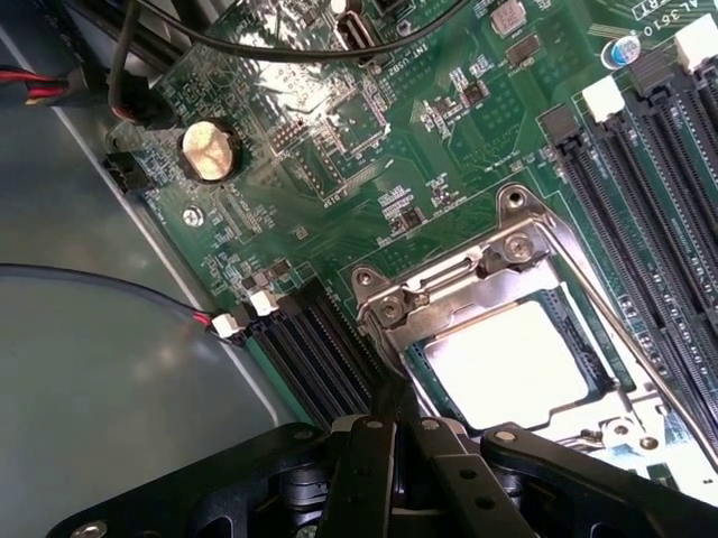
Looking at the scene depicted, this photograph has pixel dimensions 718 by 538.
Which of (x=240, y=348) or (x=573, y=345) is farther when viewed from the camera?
(x=240, y=348)

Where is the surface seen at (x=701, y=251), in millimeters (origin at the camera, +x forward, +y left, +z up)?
(120, -95, 6)

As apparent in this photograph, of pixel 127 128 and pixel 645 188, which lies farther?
pixel 127 128

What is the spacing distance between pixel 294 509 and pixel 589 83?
13.2 cm

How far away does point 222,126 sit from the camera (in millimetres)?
150

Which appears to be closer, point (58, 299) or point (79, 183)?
point (58, 299)

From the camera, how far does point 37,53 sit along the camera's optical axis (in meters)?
0.16

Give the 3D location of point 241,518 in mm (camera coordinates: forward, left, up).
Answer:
(89, 24, -50)

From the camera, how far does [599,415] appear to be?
143mm

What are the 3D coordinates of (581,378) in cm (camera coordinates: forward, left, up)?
(13.9, -7.1, -3.3)

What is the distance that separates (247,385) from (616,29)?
0.559ft

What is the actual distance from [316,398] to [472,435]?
62 millimetres

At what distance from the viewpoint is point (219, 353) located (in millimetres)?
176

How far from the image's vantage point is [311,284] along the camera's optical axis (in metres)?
0.16

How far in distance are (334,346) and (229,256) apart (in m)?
0.05

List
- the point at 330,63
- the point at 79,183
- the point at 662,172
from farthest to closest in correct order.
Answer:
the point at 79,183 → the point at 330,63 → the point at 662,172

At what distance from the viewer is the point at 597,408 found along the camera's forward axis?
0.466ft

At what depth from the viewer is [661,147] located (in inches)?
4.38

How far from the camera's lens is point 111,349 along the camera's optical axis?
141mm

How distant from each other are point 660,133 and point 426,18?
6.9 cm

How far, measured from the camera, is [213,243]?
17.2 cm

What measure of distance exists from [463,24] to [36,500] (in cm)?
16.6

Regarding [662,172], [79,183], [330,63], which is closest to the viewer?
[662,172]
